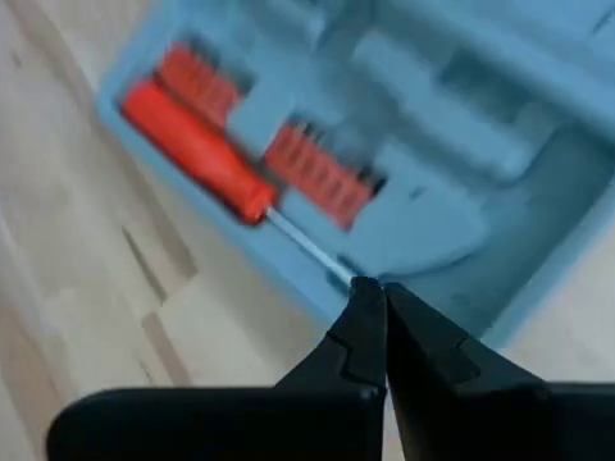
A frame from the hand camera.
Distance between the red screwdriver at pixel (194, 138) and the surface at (196, 266) please
Measure in m. Roughly is fine. Number only. -> 0.06
For this image, determine the depth of the surface at (196, 266). Measure in m. Roughly is fine. Number only. -> 0.20
So how far away from us is the red screwdriver at pixel (194, 138) in this picture (m)? Roughly is fine. Number only. -> 0.19
What depth does the camera see the surface at (573, 366) at (m)? Roughly is fine. Number only. -> 0.14
Which lies at the greater depth: the surface at (242, 60) or the surface at (346, 354)? -> surface at (242, 60)
In this picture, how far from the camera is the surface at (277, 159) (m)? Roughly is fine. Number only. -> 0.18
